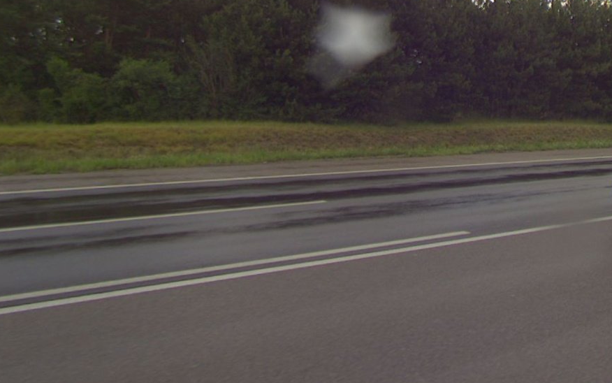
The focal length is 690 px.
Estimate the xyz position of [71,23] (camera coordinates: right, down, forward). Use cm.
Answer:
(-1006, -713, 3196)

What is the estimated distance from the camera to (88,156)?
67.9 ft

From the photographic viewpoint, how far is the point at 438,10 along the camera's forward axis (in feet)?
112

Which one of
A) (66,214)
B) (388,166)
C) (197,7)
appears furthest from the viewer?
(197,7)

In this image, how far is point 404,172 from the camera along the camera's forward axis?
15853 mm

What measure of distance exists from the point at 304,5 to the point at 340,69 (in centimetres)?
381

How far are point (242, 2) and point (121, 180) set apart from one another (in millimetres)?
14643

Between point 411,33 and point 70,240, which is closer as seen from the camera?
point 70,240

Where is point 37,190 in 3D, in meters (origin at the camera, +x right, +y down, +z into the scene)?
(-4.51, -0.07, 12.97)

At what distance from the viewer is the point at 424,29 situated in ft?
102

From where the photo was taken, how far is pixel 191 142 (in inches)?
905

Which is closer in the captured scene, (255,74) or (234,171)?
(234,171)

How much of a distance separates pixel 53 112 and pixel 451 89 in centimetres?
1648

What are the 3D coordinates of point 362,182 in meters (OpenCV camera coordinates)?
(1.11, -0.17, 13.53)

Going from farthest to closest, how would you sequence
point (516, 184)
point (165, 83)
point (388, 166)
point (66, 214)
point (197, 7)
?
point (197, 7), point (165, 83), point (388, 166), point (516, 184), point (66, 214)

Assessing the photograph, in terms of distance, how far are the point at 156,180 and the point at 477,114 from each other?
24.6 m

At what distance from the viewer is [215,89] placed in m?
27.0

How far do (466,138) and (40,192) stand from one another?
64.1 feet

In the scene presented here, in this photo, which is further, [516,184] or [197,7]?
[197,7]

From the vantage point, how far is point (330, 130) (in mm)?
25899

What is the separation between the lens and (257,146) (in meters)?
23.4

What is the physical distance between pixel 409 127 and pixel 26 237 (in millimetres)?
21858

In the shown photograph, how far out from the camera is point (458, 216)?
31.0 ft
